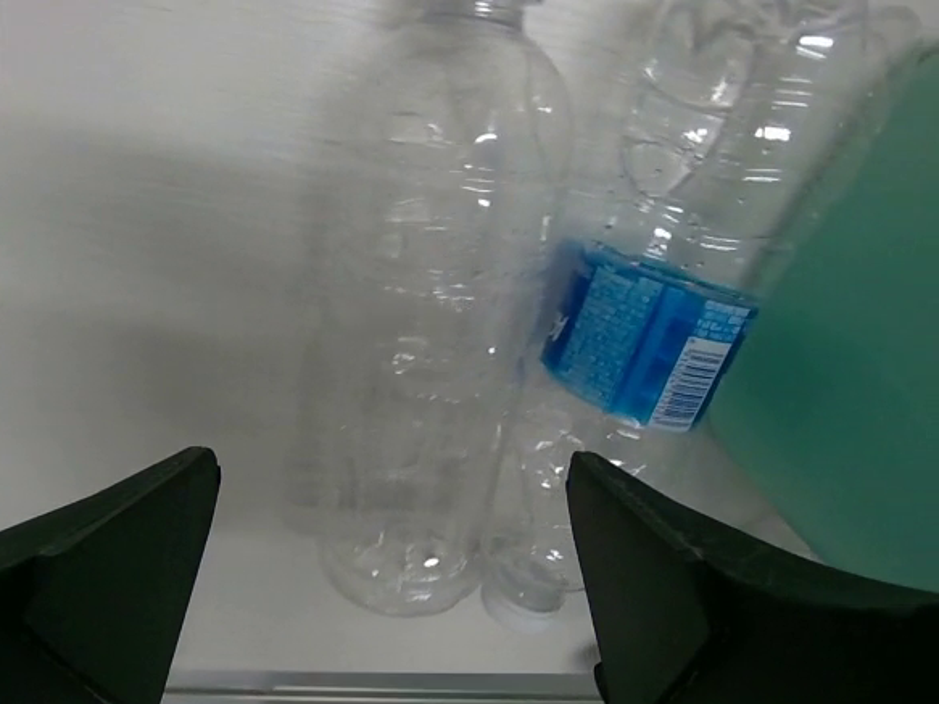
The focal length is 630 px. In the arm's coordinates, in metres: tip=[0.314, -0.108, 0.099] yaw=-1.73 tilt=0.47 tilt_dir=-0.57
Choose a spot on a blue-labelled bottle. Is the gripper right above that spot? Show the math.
Blue-labelled bottle: pixel (640, 331)
Spot straight below the gripper: (349, 330)
Offset right in the picture ≈ 0.085 m
Offset up in the picture ≈ 0.012 m
Picture right, in the arm's axes = (cos(yaw), sin(yaw)) = (cos(-1.73), sin(-1.73)) = (-0.159, -0.987)
Picture up, in the arm's axes = (-sin(yaw), cos(yaw)) = (0.987, -0.159)
Move = offset right × picture right + offset up × picture up = 0.085 × (-0.159, -0.987) + 0.012 × (0.987, -0.159) = (-0.002, -0.086) m
New position = tip + move = (0.314, -0.108) + (-0.002, -0.086) = (0.312, -0.194) m
Distance to move = √((-0.002)² + (-0.086)²) = 0.086 m
Lined up (within 0.02 m)? 0.086 ≥ 0.02, so no
